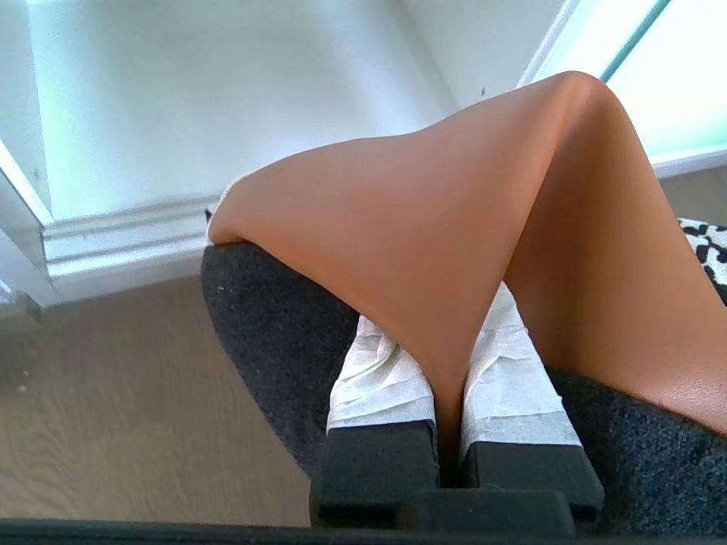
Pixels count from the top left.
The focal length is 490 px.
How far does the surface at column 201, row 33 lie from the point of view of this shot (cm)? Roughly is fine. 109 centimetres or so.
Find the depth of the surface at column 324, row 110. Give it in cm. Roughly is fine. 107 centimetres, roughly.
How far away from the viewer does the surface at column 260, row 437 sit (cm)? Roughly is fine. Somewhere near 79 centimetres.
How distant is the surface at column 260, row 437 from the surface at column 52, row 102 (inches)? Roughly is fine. The distance is about 28 inches.
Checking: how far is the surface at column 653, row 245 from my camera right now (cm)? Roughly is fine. It's 13 centimetres away.
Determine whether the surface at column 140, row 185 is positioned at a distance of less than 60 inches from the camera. Yes
